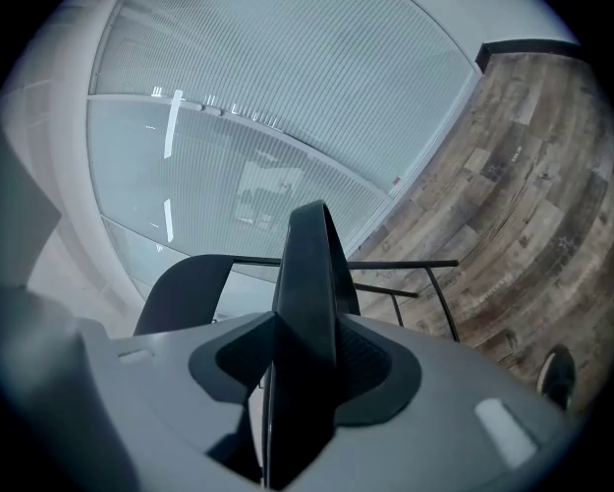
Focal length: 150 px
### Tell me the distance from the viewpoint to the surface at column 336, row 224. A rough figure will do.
Its depth is about 103 cm.

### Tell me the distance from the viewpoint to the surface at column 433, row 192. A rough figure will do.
Its depth is about 64 cm.

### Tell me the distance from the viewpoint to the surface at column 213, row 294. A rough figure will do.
Its depth is about 31 cm.

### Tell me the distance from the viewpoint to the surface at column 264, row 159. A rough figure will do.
Its depth is about 72 cm.

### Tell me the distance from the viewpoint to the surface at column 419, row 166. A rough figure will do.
Its depth is about 72 cm.

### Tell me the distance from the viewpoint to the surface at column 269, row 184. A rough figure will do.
Its depth is about 82 cm.

